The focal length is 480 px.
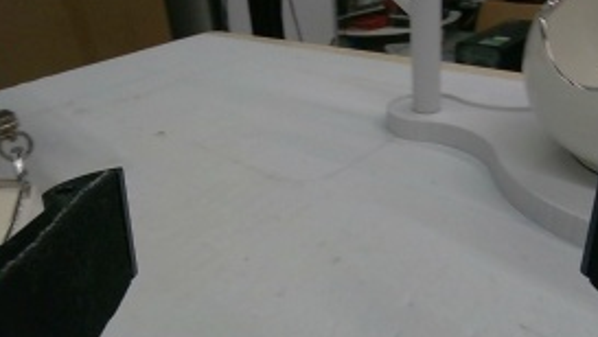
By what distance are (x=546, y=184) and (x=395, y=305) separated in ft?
0.347

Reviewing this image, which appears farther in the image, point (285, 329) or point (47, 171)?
point (47, 171)

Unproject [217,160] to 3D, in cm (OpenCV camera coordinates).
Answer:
(-5.7, -0.5, 33.5)

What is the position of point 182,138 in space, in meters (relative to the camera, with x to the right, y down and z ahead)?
(-0.092, -0.023, 0.380)

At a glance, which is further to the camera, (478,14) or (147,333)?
(478,14)

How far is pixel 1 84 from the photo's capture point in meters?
1.788

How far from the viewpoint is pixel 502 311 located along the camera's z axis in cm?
18.5

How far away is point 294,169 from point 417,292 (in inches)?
5.22

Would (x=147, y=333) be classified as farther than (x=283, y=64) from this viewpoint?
No

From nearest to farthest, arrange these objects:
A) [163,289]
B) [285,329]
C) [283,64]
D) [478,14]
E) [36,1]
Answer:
1. [285,329]
2. [163,289]
3. [283,64]
4. [36,1]
5. [478,14]

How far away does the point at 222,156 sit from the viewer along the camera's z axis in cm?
34.1

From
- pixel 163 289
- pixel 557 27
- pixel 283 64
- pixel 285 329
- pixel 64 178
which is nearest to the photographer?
pixel 285 329

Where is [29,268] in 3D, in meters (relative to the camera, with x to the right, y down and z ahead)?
(-0.035, 0.013, 0.062)

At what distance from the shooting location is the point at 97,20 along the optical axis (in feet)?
6.140

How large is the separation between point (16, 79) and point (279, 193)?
188.9 cm

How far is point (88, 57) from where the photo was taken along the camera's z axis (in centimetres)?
190.7

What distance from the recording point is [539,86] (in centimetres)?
23.3

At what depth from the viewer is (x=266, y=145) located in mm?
350

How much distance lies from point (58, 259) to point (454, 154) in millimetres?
272

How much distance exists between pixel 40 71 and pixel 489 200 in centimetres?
196.2

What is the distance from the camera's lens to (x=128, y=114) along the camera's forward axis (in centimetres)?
44.4

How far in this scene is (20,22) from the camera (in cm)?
174.1

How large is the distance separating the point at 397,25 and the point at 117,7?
1.727 metres
